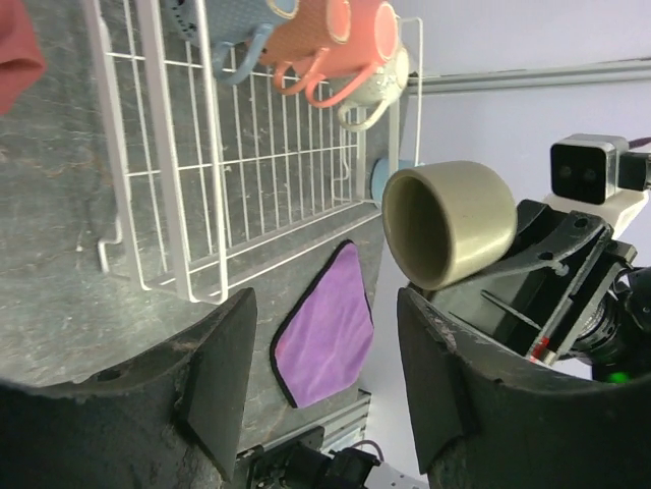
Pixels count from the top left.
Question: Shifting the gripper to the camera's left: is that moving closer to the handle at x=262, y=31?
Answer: yes

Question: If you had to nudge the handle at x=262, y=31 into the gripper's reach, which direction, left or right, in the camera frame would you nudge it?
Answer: right

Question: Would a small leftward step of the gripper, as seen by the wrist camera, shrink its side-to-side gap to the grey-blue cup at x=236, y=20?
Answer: yes

